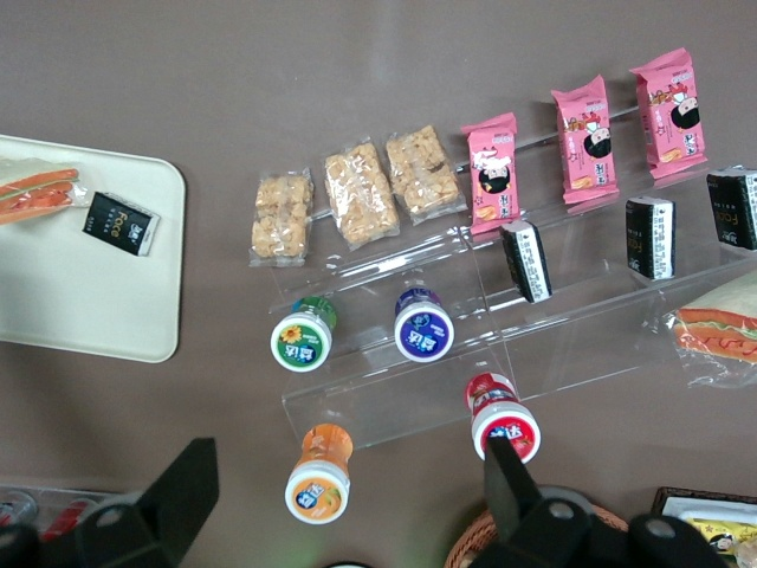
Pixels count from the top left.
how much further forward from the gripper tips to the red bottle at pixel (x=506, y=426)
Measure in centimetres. 21.3 centimetres
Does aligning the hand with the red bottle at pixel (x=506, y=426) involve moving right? yes
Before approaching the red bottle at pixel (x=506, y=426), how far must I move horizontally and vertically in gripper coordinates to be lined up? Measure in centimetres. 11.1 centimetres to the right, 9.2 centimetres down
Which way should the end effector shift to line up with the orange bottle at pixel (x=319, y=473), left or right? left
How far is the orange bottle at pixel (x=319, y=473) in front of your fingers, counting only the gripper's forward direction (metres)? 0.216 metres
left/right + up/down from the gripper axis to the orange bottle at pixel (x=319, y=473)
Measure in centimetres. 4.6 centimetres to the left, 13.6 centimetres down
